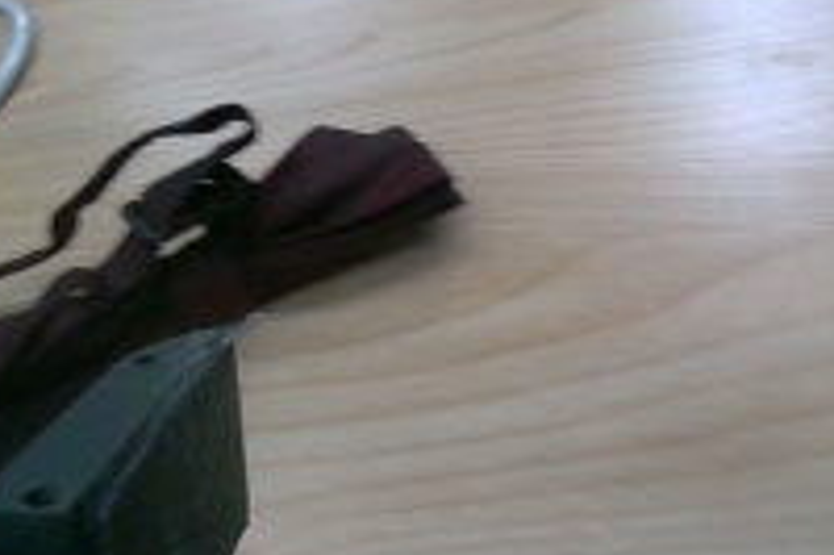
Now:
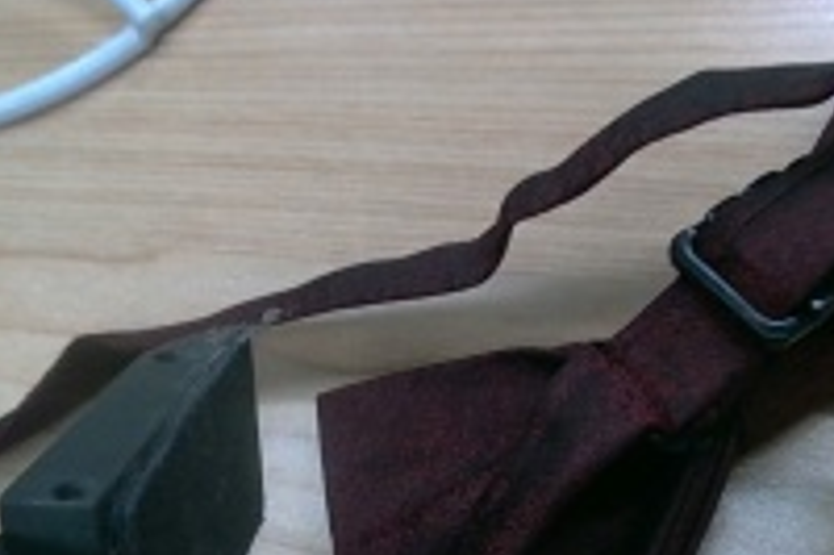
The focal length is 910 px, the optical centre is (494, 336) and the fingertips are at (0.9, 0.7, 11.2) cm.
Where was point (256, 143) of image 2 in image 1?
out of view
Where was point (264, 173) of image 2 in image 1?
out of view
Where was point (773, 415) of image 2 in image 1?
[200, 307]
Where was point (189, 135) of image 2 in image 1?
out of view
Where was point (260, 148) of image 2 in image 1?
out of view
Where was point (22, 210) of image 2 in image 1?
out of view
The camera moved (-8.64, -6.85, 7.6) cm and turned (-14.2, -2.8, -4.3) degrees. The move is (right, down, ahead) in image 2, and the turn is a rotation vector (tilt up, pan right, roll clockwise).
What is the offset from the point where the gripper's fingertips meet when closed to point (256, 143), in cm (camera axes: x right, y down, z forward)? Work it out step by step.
In image 1: out of view, so can't triangulate
Depth: about 16.8 cm
Right of the camera = (x - centre x) * depth / focal length = (256 - 494) * 16.8 / 910 = -4.4 cm
Down from the camera = (y - centre y) * depth / focal length = (143 - 336) * 16.8 / 910 = -3.6 cm
Offset = (right, down, depth) - fingertips = (-4.4, -3.6, 16.8) - (0.9, 0.7, 11.2) = (-5.3, -4.3, 5.6) cm
If I closed now, would that point be between the fingertips? no
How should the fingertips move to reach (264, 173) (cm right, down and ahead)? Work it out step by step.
In image 1: out of view, so can't triangulate
Depth: about 16.5 cm
Right of the camera = (x - centre x) * depth / focal length = (264 - 494) * 16.5 / 910 = -4.2 cm
Down from the camera = (y - centre y) * depth / focal length = (173 - 336) * 16.5 / 910 = -3.0 cm
Offset = (right, down, depth) - fingertips = (-4.2, -3.0, 16.5) - (0.9, 0.7, 11.2) = (-5.1, -3.7, 5.3) cm
If I closed now, would that point be between the fingertips? no
